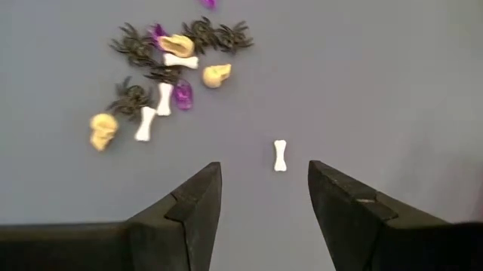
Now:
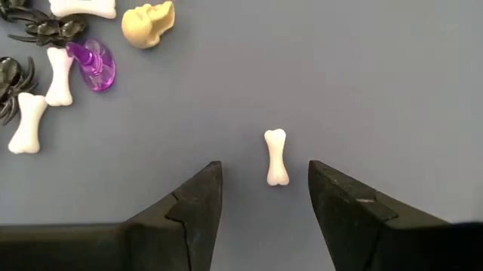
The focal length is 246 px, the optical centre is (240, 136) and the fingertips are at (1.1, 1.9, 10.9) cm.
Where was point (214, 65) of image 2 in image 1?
[250, 101]
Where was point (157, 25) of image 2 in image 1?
[222, 77]
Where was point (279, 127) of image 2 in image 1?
[283, 138]
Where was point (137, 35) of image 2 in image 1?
[211, 81]
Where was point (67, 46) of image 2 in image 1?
[170, 82]
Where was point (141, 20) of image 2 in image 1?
[216, 74]
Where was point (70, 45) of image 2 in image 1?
[172, 82]
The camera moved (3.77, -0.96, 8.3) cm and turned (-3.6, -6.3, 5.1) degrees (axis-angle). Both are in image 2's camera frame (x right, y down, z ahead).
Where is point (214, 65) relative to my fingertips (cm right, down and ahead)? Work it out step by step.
Match in image 1: (250, 101)
Lens distortion: small
Corrected for the turn = (250, 101) rotated by (3.6, 6.3, -5.1) degrees = (274, 83)
Shift in x = 274 - 214 = 60 px
Pixels from centre = 274 - 240 = 34 px
Depth = (focal length * move right - pixels from centre * move ahead) / shift = (246 * 3.77 - 34 * 8.3) / 60 = (927.42 - 282.2) / 60 = 645.22 / 60 = 10.8 cm
Right of the camera = (x - centre x) * depth / focal length = (214 - 240) * 10.8 / 246 = -1.1 cm
Down from the camera = (y - centre y) * depth / focal length = (65 - 136) * 10.8 / 246 = -3.1 cm
Offset = (right, down, depth) - fingertips = (-1.1, -3.1, 10.8) - (1.1, 1.9, 10.9) = (-2.2, -5.0, -0.1) cm
If I closed now, would that point be between the fingertips? no
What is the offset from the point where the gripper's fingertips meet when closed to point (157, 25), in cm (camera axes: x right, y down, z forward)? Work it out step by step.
Match in image 1: (222, 77)
Lens distortion: small
Corrected for the turn = (222, 77) rotated by (3.6, 6.3, -5.1) degrees = (243, 61)
Shift in x = 243 - 157 = 86 px
Pixels from centre = 243 - 240 = 3 px
Depth = (focal length * move right - pixels from centre * move ahead) / shift = (246 * 3.77 - 3 * 8.3) / 86 = (927.42 - 24.9) / 86 = 902.52 / 86 = 10.5 cm
Right of the camera = (x - centre x) * depth / focal length = (157 - 240) * 10.5 / 246 = -3.5 cm
Down from the camera = (y - centre y) * depth / focal length = (25 - 136) * 10.5 / 246 = -4.7 cm
Offset = (right, down, depth) - fingertips = (-3.5, -4.7, 10.5) - (1.1, 1.9, 10.9) = (-4.6, -6.6, -0.4) cm
If I closed now, would that point be between the fingertips? no
